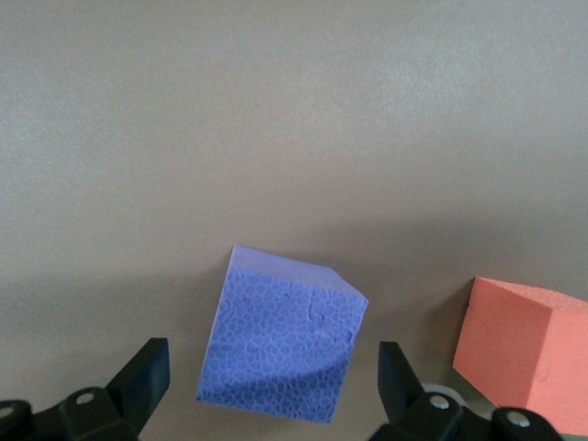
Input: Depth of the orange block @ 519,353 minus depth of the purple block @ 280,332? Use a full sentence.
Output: Subtracting the depth of the purple block @ 280,332 from that of the orange block @ 519,353 gives 3.3 cm.
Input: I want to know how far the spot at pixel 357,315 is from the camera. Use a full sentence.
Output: The spot at pixel 357,315 lies at roughly 14.8 cm from the camera.
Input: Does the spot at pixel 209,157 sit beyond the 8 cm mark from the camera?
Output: Yes
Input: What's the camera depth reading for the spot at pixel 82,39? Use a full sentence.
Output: From where the picture was taken, the spot at pixel 82,39 is about 17.6 cm away.
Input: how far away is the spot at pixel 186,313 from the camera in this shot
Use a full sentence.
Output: Judging by eye, the spot at pixel 186,313 is 19.8 cm from the camera.
